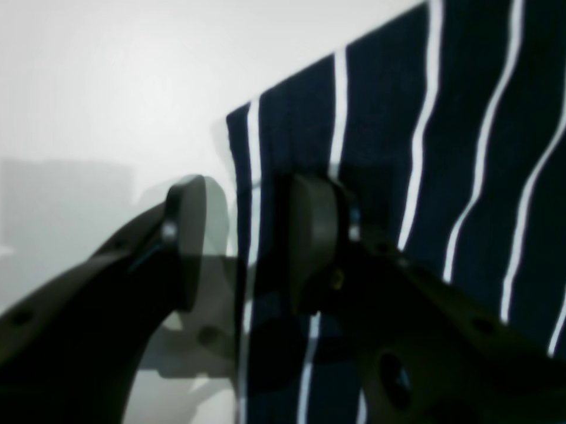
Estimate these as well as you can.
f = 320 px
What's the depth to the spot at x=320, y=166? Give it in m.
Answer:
0.126
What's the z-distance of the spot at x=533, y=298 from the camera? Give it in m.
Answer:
0.179
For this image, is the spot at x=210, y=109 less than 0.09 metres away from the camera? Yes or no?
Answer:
no
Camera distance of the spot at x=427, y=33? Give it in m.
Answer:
0.130
